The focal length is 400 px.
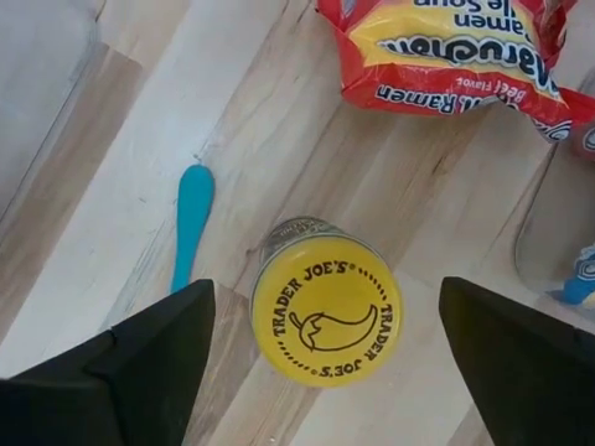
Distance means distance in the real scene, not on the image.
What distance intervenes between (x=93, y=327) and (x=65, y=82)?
0.14 metres

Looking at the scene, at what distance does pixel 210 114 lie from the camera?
224 mm

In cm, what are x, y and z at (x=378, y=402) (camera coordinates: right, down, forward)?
(4.9, 10.9, 24.2)

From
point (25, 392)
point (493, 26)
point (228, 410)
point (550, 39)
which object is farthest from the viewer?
point (228, 410)

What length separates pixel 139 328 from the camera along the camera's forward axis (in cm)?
7.3

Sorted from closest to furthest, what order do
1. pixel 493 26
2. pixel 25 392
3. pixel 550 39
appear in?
pixel 25 392
pixel 493 26
pixel 550 39

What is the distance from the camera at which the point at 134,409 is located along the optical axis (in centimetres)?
6.3

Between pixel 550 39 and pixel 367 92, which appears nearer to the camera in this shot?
pixel 367 92

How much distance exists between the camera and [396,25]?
0.17m

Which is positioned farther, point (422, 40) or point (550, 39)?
point (550, 39)

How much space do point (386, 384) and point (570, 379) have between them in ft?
0.63

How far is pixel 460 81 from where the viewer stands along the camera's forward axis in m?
0.17

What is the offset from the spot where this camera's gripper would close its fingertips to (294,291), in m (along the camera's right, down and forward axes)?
(-0.011, 0.001, 0.013)

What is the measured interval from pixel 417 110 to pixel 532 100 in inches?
1.86

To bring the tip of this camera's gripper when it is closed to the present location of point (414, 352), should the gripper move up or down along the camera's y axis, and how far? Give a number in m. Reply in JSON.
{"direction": "down", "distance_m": 0.058}

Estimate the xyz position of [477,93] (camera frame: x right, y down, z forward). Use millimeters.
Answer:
(78, -56, 172)

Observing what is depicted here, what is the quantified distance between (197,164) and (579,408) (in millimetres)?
201

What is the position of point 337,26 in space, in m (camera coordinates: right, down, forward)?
(0.019, -0.094, 0.192)

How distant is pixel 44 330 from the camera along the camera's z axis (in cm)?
22.6

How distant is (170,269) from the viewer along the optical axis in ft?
0.75

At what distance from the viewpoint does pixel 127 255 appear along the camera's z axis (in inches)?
8.92

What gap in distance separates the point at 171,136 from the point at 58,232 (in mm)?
83

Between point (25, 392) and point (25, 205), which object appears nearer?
point (25, 392)

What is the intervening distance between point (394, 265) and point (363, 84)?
0.375 ft

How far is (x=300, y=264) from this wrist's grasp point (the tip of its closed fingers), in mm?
17

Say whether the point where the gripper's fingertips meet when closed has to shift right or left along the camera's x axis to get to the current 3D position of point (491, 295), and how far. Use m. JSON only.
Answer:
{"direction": "right", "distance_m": 0.035}

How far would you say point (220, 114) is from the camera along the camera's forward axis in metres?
0.22
